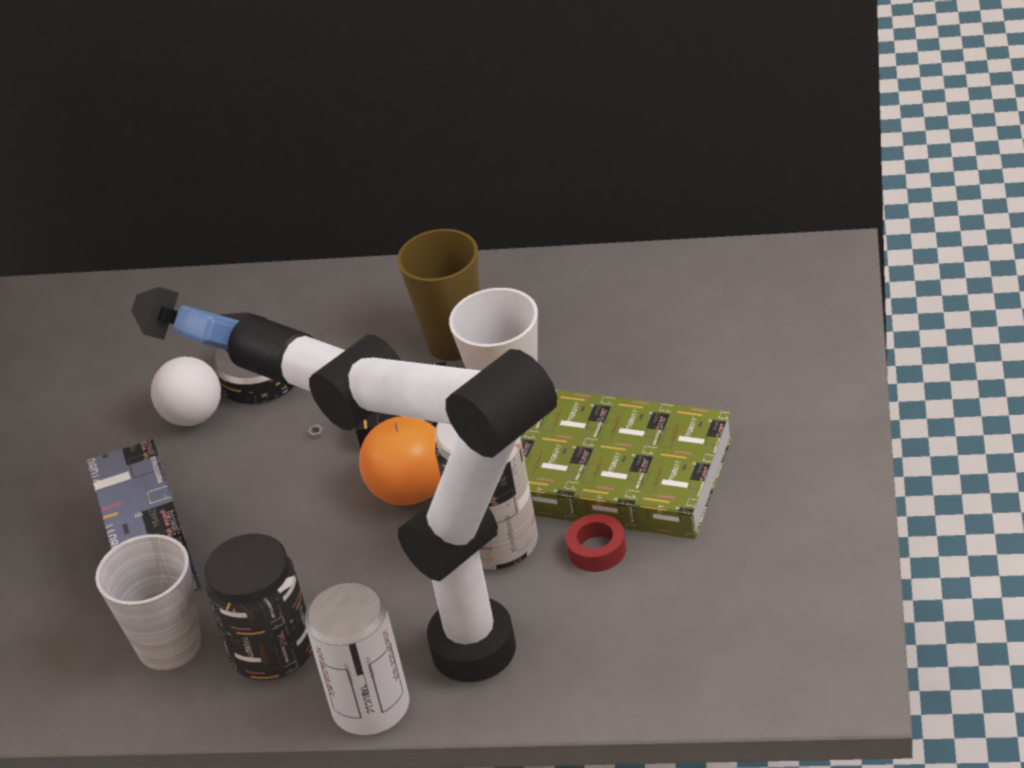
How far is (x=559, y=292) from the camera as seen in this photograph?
2210mm

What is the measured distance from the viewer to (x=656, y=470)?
1959mm

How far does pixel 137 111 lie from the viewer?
2366 millimetres

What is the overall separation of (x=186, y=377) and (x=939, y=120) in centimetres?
174.8

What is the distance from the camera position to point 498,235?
96.18 inches

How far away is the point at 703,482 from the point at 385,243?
65.5cm

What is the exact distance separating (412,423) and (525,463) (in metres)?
0.108

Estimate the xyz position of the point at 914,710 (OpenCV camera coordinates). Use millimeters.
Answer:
(480, 389, 2631)

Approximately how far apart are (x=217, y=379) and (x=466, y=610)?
0.439 meters

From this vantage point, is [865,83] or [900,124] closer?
[865,83]

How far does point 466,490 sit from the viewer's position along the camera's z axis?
1662 mm

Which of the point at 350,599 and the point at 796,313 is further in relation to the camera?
the point at 796,313

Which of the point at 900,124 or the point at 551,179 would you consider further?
the point at 900,124

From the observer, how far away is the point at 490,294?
2078 millimetres

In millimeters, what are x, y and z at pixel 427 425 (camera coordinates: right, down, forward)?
(-76, 37, 1994)

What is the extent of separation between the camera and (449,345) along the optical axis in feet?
7.015

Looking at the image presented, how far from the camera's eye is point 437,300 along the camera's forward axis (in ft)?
6.862
